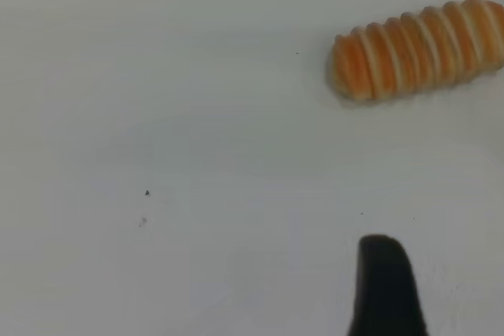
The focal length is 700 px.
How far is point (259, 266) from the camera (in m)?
0.480
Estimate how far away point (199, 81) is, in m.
0.545
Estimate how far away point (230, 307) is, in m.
0.467
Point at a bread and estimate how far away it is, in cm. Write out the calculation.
Position in the image: (440, 47)
Edge pixels: (414, 13), (431, 87)
Size in the image = sqrt((431 - 414)^2 + (87 - 13)^2) = 76 px
Physical size: about 5.9 cm
Depth = focal length * physical size / size in the image = 700 * 5.9 / 76 = 54.3 cm
